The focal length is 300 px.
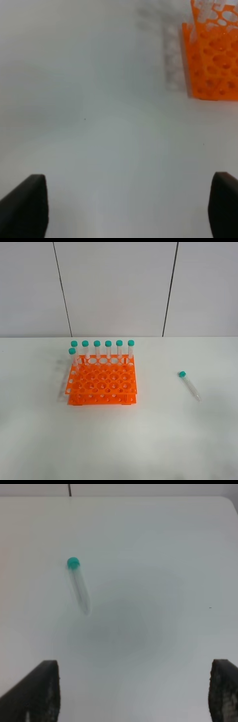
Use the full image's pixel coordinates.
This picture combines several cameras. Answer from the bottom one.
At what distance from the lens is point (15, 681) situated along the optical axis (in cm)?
38.6

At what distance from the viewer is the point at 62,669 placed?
397mm

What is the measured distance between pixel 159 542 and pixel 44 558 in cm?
21.6

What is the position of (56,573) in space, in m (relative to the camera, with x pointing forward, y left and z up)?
(0.516, 0.106, 0.050)

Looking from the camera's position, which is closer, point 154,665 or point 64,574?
point 154,665

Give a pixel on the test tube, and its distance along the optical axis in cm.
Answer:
(78,586), 49.7 cm

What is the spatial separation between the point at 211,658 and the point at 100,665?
0.151 meters

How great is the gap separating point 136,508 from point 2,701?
0.605 metres

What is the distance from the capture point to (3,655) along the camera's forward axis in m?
0.411

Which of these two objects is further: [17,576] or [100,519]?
[100,519]

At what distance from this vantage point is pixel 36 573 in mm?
514

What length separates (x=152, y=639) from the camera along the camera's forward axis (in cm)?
43.0

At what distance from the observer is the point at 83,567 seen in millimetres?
526

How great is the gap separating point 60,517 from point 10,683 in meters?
0.363

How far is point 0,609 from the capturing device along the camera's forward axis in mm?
462

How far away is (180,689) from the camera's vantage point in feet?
1.250

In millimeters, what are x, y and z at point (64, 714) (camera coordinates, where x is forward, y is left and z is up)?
(359, 64, -131)

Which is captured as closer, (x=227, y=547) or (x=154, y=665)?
(x=154, y=665)
